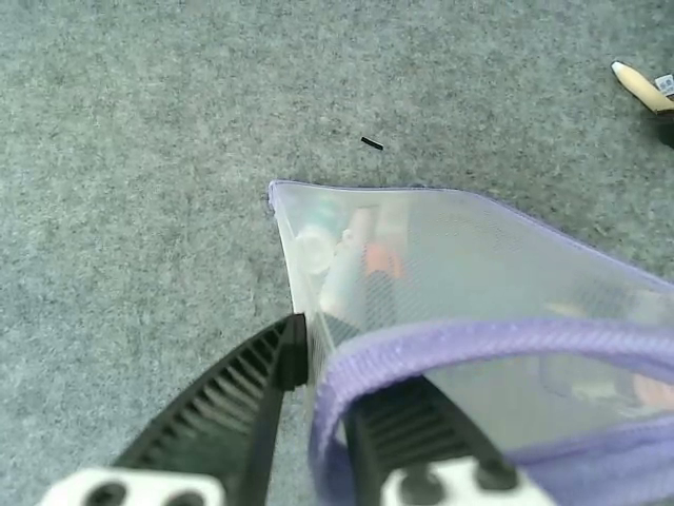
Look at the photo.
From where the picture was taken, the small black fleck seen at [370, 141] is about 30 centimeters away.
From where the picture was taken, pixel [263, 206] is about 29 centimeters away.
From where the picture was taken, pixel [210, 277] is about 28 centimeters away.
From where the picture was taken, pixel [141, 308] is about 28 centimeters away.
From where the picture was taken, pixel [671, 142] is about 31 centimeters away.
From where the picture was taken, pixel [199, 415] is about 10 centimeters away.
